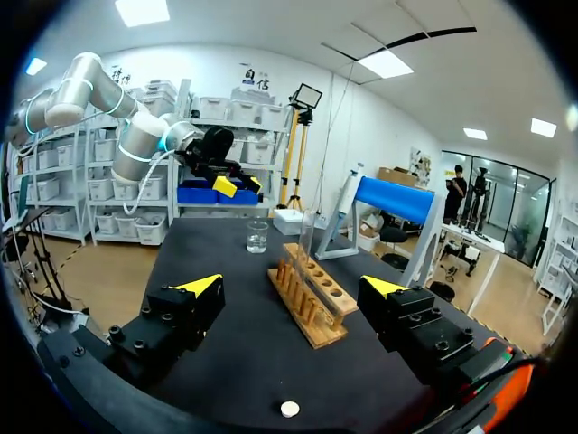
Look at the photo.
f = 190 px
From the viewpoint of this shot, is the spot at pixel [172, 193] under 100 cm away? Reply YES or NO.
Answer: NO
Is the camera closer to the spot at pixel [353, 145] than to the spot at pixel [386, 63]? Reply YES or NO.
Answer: NO
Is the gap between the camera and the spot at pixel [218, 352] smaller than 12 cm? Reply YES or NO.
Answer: NO
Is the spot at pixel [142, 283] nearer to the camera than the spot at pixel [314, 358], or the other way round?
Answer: the spot at pixel [314, 358]
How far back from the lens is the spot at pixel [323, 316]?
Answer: 32.0 cm
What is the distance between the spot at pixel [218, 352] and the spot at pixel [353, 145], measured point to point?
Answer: 327.6 cm
